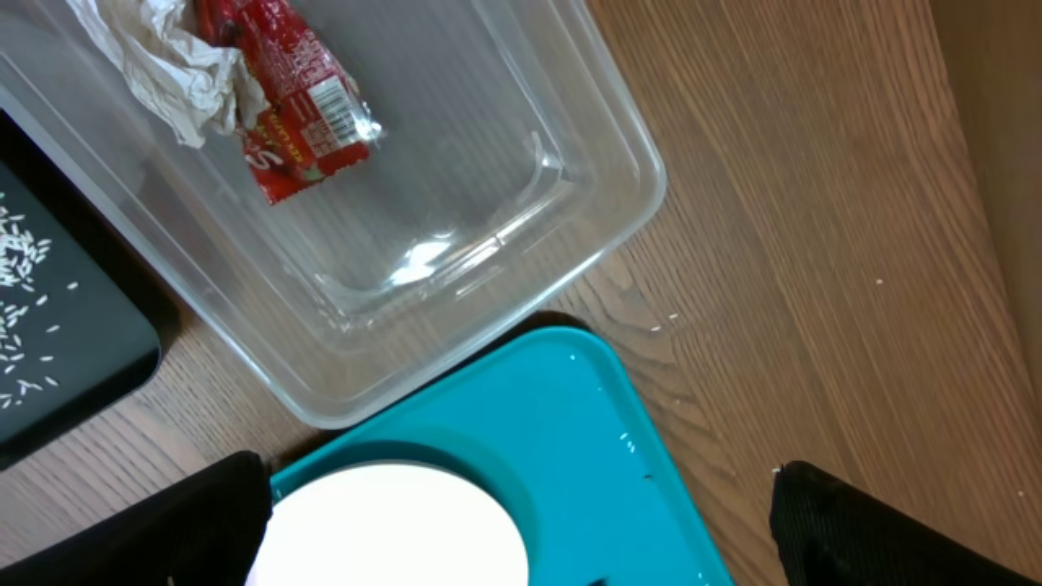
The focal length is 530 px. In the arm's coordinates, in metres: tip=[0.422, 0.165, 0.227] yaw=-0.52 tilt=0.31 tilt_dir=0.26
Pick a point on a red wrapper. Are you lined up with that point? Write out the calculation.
Red wrapper: at (313, 132)
Going straight down, the gripper lands at: (436, 259)
Error right in the picture ≈ -0.059 m
Error up in the picture ≈ 0.070 m
Picture right, in the arm's axes = (cos(yaw), sin(yaw)) = (cos(-0.52), sin(-0.52)) = (0.868, -0.497)
Picture up, in the arm's axes = (-sin(yaw), cos(yaw)) = (0.497, 0.868)
Move = error right × picture right + error up × picture up = -0.059 × (0.868, -0.497) + 0.070 × (0.497, 0.868) = (-0.016, 0.090) m
Target = tip + move = (0.422, 0.165) + (-0.016, 0.090) = (0.406, 0.255) m
Length of the move = √((-0.016)² + 0.090²) = 0.091 m
Lined up (within 0.02 m)? 0.091 ≥ 0.02, so no
